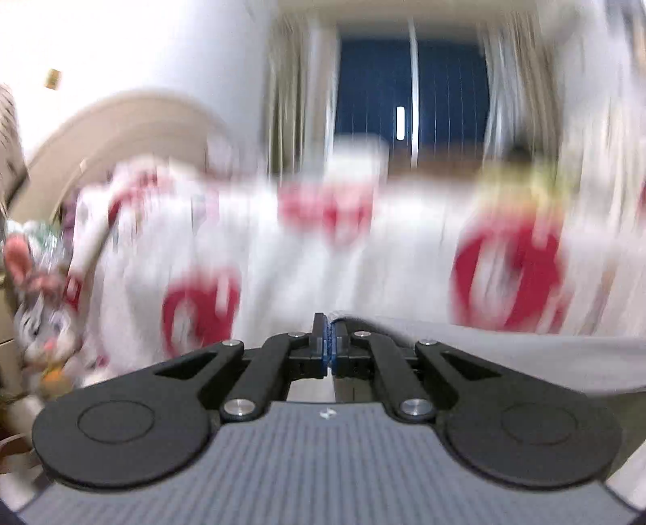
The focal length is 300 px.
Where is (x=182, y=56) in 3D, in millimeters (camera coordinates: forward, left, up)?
(1178, 735, 997)

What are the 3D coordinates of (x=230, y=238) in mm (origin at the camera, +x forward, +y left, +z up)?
(553, 181, 23)

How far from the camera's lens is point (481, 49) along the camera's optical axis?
1693 mm

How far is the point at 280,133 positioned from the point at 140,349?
65.89 inches

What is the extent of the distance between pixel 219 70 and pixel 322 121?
2.613 ft

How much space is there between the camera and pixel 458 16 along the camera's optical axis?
160.0 cm

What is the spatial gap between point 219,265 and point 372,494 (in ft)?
1.81

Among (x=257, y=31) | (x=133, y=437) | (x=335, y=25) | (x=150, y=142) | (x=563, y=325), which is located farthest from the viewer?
(x=335, y=25)

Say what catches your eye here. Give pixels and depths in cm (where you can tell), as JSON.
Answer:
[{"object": "dark window", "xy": [406, 93]}, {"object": "grey garment", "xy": [525, 355]}, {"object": "white quilt", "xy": [306, 258], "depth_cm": 51.9}]

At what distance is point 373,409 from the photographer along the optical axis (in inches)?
2.38

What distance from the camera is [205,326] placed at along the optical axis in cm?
53.7

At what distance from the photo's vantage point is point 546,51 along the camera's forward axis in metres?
1.34

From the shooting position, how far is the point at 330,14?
1.79 metres

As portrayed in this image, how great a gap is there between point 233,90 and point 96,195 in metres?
1.21

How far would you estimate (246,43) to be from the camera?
159.0 centimetres

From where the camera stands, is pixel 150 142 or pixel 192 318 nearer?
pixel 192 318

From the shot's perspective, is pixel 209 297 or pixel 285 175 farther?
pixel 285 175

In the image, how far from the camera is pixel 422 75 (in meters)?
1.86
